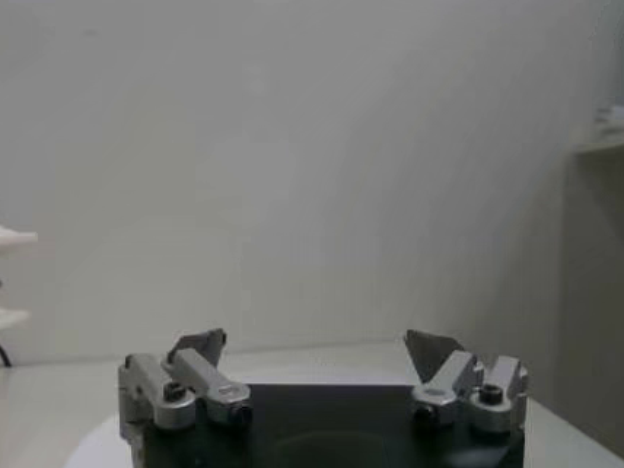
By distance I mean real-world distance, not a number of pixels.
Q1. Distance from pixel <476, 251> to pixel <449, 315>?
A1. 11.0 centimetres.

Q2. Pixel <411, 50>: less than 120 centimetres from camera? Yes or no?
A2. Yes.

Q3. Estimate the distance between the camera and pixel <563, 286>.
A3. 80.3 centimetres.

